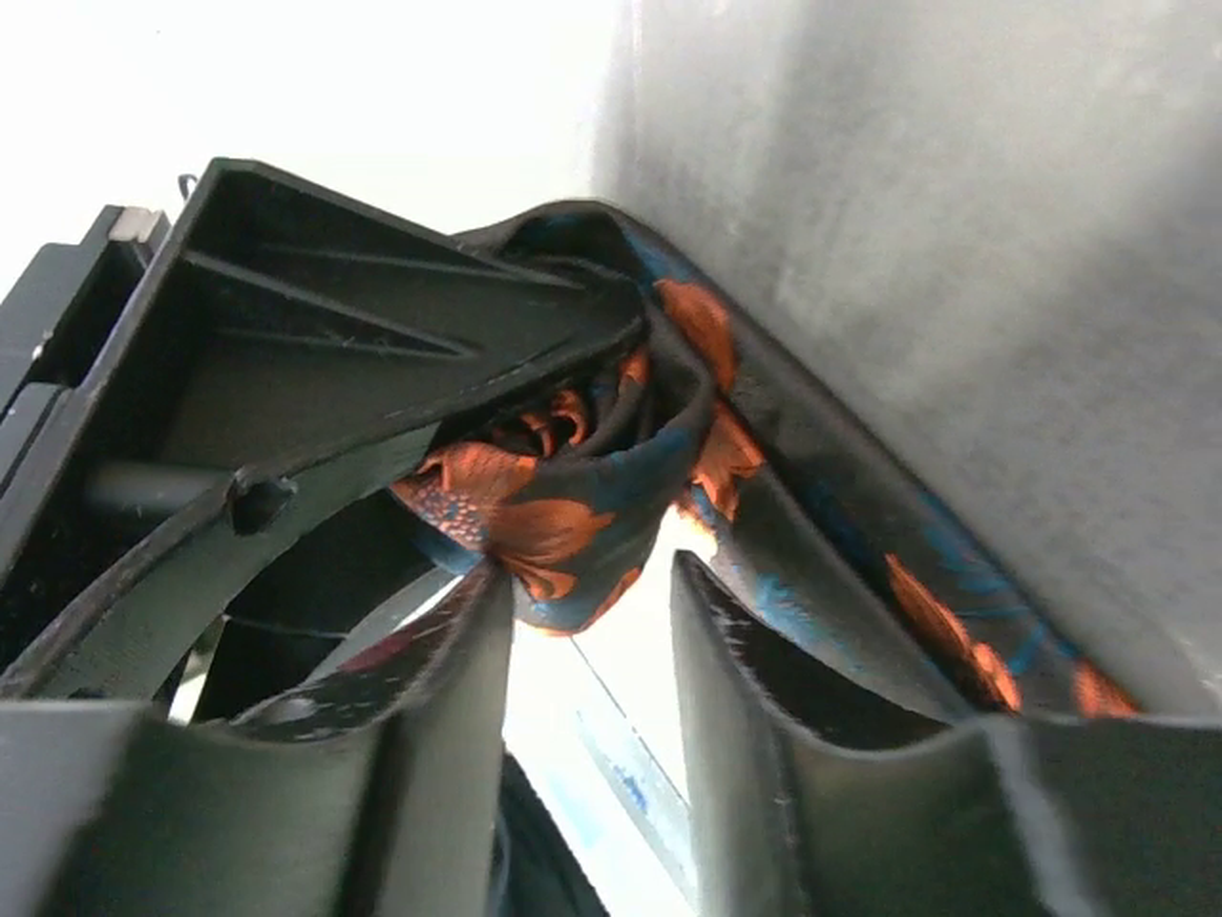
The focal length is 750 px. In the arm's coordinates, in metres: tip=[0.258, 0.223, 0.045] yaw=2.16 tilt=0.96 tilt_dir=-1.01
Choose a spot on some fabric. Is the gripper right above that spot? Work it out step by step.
Fabric: at (707, 425)
Where the gripper would land: (694, 507)
Error right in the picture: about 0.003 m
Error up in the picture: about 0.029 m
Picture right, in the arm's axes = (cos(yaw), sin(yaw)) = (cos(2.16), sin(2.16)) = (-0.556, 0.831)
Picture up, in the arm's axes = (-sin(yaw), cos(yaw)) = (-0.831, -0.556)
Move = error right * picture right + error up * picture up = 0.003 * (-0.556, 0.831) + 0.029 * (-0.831, -0.556) = (-0.026, -0.014) m
Goal = tip + move = (0.258, 0.223) + (-0.026, -0.014) = (0.232, 0.209) m
Length of the move = sqrt((-0.026)^2 + (-0.014)^2) = 0.030 m
Lined up (within 0.02 m)? 0.030 >= 0.02, so no
